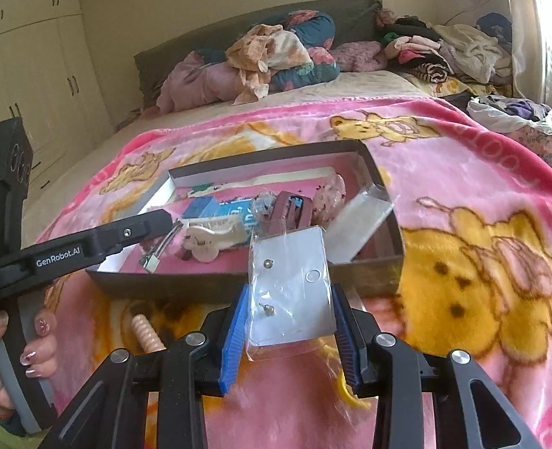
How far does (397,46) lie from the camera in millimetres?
1131

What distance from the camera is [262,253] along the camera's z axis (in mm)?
133

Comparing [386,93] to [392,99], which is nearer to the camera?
[392,99]

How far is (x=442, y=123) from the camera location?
0.396 meters

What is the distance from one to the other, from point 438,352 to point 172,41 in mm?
2538

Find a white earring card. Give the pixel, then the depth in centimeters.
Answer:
(291, 291), 11.8 centimeters

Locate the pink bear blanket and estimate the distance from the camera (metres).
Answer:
(503, 245), 0.176 metres

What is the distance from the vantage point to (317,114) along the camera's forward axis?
0.600 m

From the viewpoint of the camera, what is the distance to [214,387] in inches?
2.46

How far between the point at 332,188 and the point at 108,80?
10.123 ft

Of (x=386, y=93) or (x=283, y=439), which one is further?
(x=386, y=93)

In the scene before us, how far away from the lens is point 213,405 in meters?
0.143

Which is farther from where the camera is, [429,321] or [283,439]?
[429,321]

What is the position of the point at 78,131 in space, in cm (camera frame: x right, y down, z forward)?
(-206.7, -96.3, 196.8)

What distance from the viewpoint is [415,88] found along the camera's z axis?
0.791 metres

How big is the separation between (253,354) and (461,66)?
68.25 inches

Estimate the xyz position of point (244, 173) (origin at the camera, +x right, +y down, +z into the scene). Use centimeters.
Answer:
(-4.8, -7.6, 37.9)

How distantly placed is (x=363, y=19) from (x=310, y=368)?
2.118 meters

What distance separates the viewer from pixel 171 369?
0.199 ft
